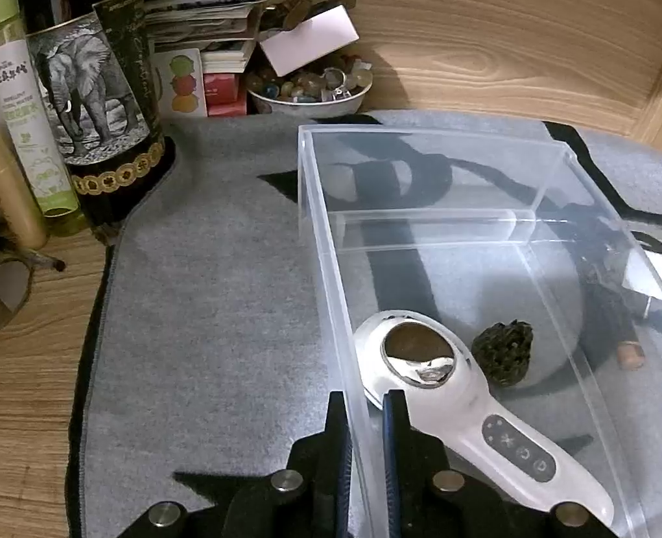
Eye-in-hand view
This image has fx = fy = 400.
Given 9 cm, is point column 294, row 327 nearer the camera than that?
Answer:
no
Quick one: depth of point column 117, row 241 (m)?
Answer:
Point column 117, row 241 sits about 0.217 m away.
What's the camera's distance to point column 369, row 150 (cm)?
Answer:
Around 20.0 cm.
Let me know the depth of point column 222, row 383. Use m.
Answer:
Point column 222, row 383 sits about 0.183 m away.
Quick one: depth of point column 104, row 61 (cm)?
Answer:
Close to 16.0 cm.
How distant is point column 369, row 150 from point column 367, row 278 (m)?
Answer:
approx 0.072 m
